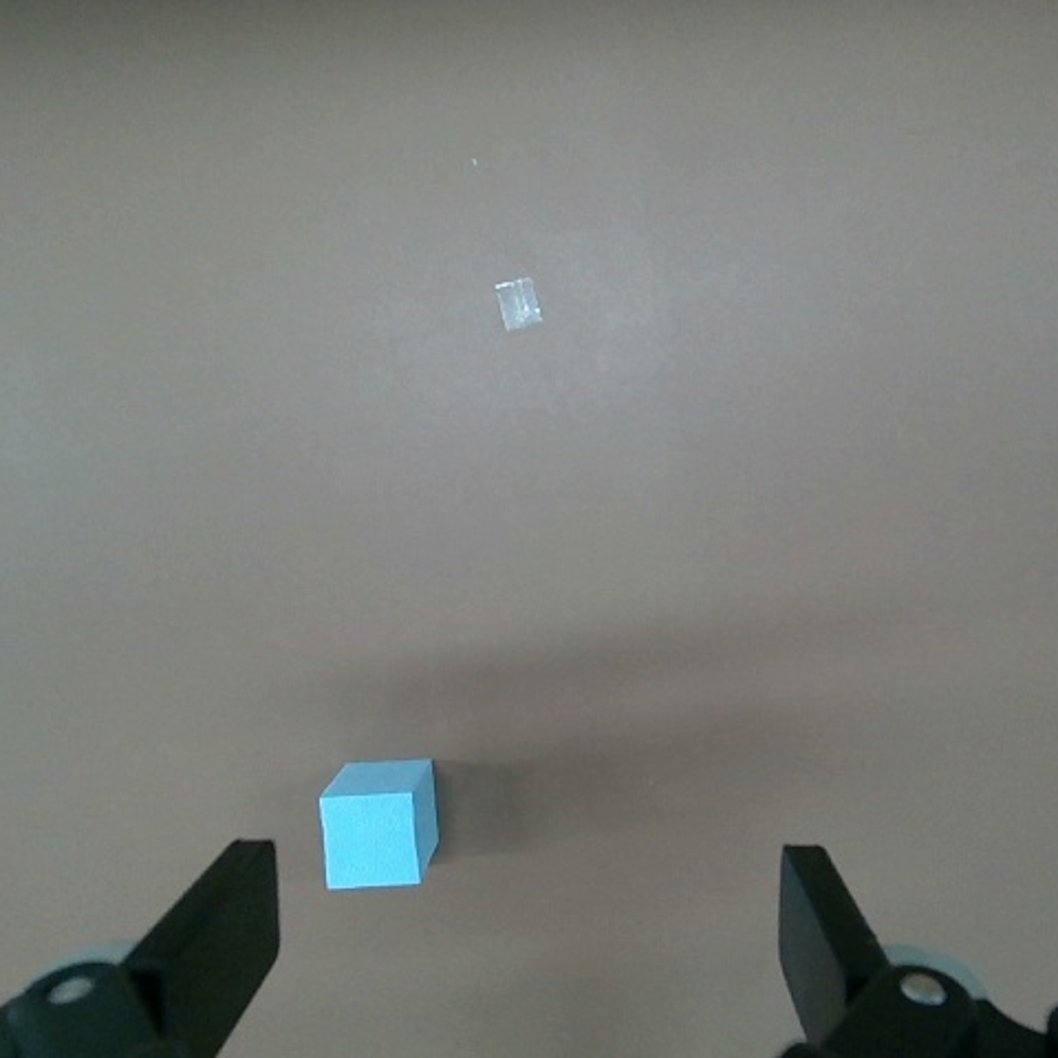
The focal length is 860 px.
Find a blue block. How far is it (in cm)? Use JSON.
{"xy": [382, 803], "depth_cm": 52.5}
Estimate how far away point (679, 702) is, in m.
0.58
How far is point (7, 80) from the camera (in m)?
0.54
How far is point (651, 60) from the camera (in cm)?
53.1
